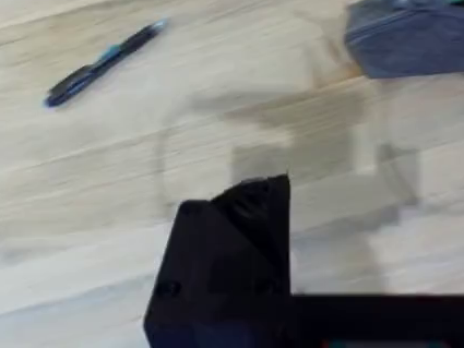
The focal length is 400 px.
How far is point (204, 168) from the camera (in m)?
0.405
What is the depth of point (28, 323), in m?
0.408
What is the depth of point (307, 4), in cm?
40.0
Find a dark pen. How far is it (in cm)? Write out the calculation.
Pixel: (106, 61)
Endpoints: (44, 104), (166, 19)
Apparent size = √((166 − 44)² + (104 − 19)²) = 149 px
True size ≈ 14.4 cm
Depth = focal length × true size ÷ apparent size = 400 × 14.4 ÷ 149 = 38.7 cm
